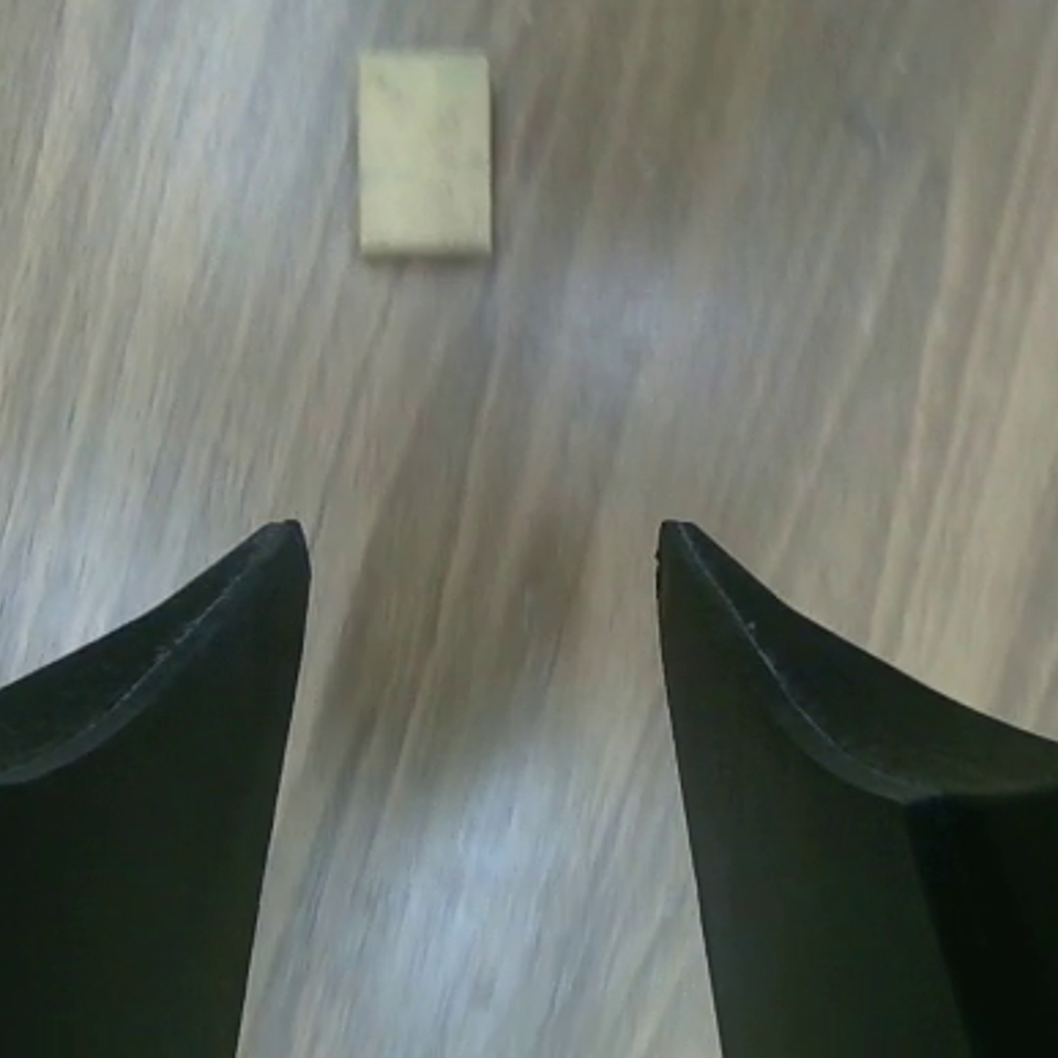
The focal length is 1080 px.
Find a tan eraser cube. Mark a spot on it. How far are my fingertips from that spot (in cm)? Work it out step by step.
Where the fingertips would meet: pixel (477, 550), depth ~ 14.9 cm
Tan eraser cube: pixel (419, 99), depth ~ 17.5 cm
Ahead = object depth - fingertip depth = 17.5 - 14.9 = 2.6 cm
Right of the fingertips ~ -1.1 cm
Down from the fingertips ~ -7.0 cm
Straight-line distance = sqrt(ahead**2 + right**2 + down**2) = sqrt(2.6**2 + (-1.1)**2 + (-7.0)**2) = 7.5 cm
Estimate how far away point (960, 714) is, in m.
0.08
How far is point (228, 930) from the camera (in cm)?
10.9
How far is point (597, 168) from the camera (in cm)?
19.0
